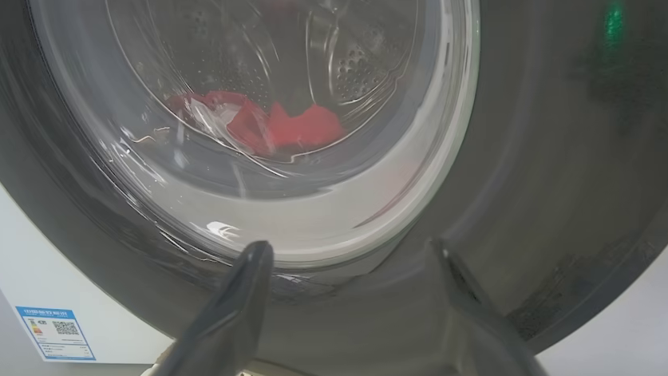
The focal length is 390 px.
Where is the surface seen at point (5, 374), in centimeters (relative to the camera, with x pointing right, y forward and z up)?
(-45.3, 52.7, -25.7)

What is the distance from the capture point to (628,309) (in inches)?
28.27

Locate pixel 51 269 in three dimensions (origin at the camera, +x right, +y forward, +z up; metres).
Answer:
(-0.310, 0.426, -0.090)

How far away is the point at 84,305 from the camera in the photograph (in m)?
0.460

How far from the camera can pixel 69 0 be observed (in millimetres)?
299

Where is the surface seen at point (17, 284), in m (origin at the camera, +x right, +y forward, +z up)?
(-0.359, 0.439, -0.110)

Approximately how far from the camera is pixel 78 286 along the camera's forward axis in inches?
17.43

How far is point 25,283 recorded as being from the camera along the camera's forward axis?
438mm

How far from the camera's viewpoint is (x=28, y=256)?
16.31 inches

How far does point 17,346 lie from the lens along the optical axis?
0.561 metres

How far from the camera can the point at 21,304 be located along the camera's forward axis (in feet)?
1.499

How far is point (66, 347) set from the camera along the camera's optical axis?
50.9 cm
